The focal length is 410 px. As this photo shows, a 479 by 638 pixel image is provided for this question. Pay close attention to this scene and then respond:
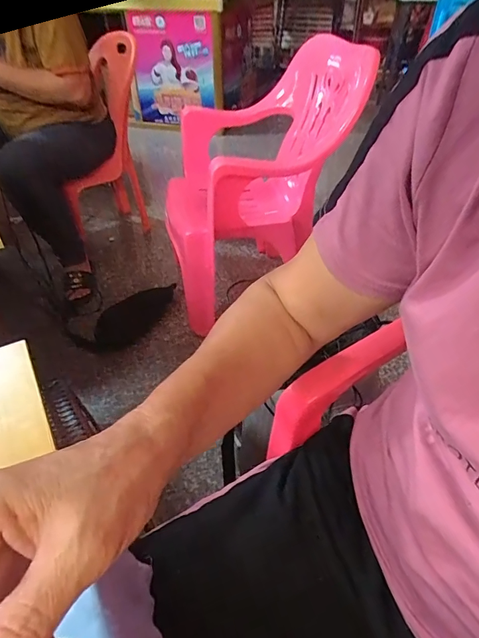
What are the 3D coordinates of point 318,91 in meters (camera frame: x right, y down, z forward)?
(0.203, -0.582, 1.046)

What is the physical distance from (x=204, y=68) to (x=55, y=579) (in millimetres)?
2425

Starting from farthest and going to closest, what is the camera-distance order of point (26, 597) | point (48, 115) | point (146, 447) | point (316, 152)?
point (48, 115), point (316, 152), point (146, 447), point (26, 597)

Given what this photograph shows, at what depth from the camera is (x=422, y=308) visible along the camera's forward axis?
25.3cm

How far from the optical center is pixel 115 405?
1.005 metres

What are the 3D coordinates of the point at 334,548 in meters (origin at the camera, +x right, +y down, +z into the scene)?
(0.086, 0.209, 0.370)

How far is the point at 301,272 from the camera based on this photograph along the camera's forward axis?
1.117ft

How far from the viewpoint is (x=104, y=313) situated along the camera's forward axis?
3.988ft

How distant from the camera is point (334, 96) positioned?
0.990 meters

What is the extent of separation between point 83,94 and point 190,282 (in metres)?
0.555

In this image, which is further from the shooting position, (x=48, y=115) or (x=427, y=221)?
(x=48, y=115)

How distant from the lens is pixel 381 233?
0.893 ft

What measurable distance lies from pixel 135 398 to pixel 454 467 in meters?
0.859

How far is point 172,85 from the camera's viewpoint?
232.7cm

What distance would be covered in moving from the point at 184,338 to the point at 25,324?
476 mm

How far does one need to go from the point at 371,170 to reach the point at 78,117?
1.139 meters

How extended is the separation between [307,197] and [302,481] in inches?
32.21

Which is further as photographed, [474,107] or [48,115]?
[48,115]

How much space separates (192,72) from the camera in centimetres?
216.3

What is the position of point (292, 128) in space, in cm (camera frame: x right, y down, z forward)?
(14.3, -51.4, 110.3)

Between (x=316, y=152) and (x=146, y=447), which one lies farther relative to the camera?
(x=316, y=152)

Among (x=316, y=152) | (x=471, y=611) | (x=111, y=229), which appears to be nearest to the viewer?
(x=471, y=611)

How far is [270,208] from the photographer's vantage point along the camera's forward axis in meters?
1.061
